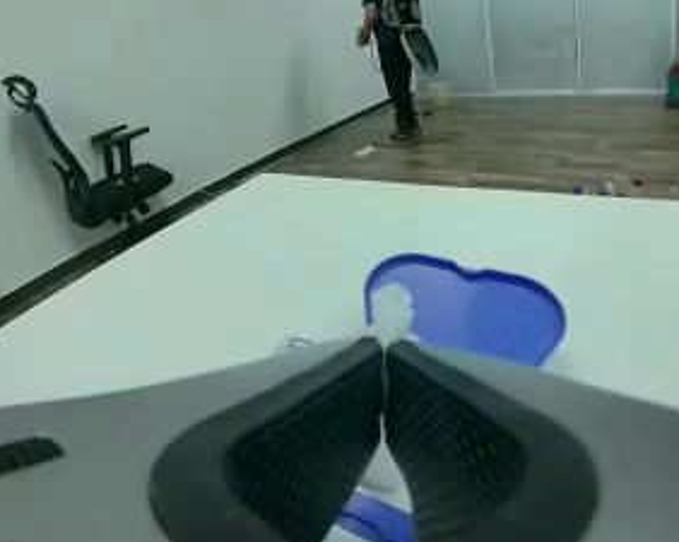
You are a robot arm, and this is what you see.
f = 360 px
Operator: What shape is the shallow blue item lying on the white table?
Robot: It looks roughly like a heart with rounded lobes.
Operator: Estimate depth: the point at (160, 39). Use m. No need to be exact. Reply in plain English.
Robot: That's 2.00 m.
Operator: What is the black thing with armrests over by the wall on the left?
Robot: It's a black office chair.
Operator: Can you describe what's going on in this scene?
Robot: A gripper with two dark, textured fingers is reaching over a white table, with something whitish at its tips. Beyond the table is a room with pale walls and a wood-look floor, where someone in dark trousers is standing.
